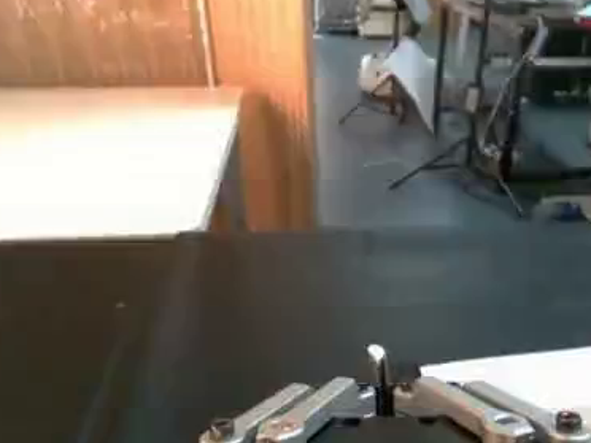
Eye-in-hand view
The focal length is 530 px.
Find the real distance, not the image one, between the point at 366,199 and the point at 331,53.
About 322.9 cm.

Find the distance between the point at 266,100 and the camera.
About 102.1 cm.

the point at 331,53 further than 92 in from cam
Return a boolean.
True

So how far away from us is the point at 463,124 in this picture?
About 331.5 cm.

